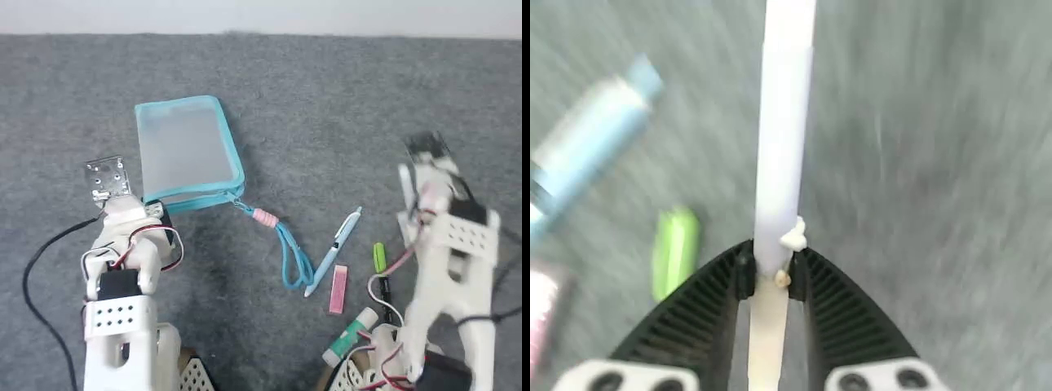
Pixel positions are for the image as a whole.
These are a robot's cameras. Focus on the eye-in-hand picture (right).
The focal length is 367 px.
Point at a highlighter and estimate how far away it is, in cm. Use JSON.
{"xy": [675, 250], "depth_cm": 15.8}
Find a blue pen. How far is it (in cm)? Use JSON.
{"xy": [594, 154], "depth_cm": 15.1}
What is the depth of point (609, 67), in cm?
14.8
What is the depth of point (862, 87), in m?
0.16
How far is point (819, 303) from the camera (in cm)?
10.1
